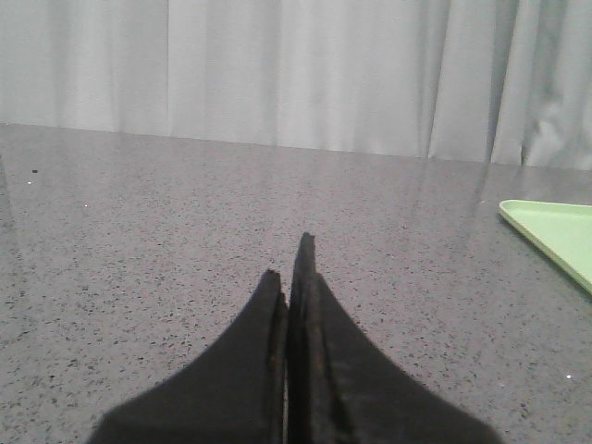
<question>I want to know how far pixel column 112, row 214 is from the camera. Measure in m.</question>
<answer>approximately 0.432 meters</answer>
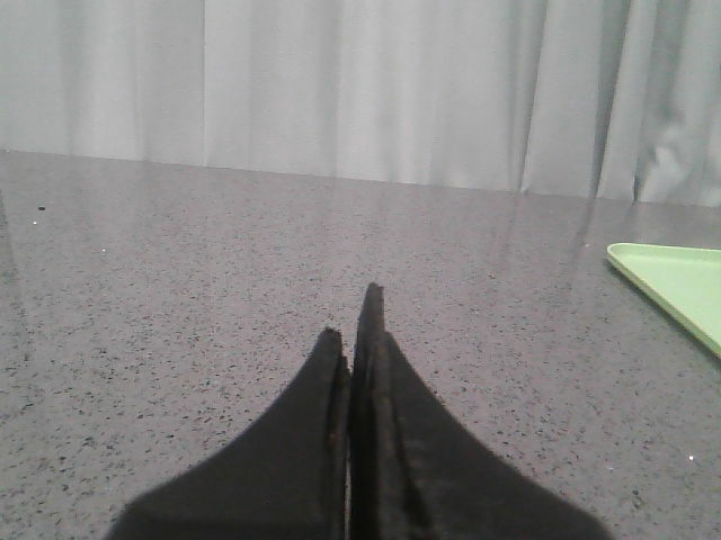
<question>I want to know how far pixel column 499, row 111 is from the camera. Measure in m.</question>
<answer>approximately 0.741 meters</answer>
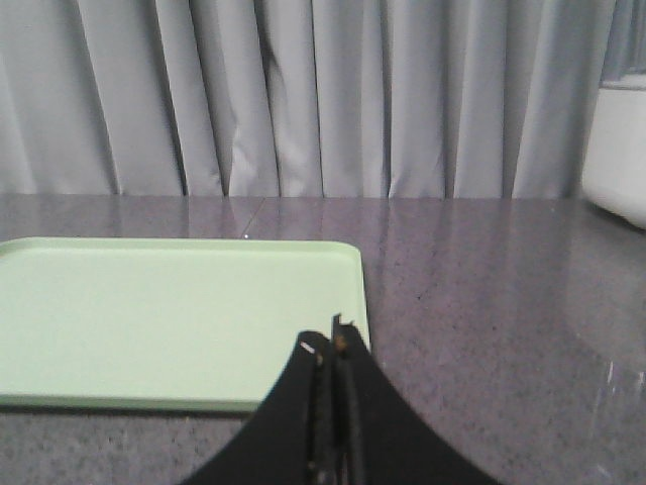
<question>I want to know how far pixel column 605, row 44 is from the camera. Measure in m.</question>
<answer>approximately 0.664 meters</answer>
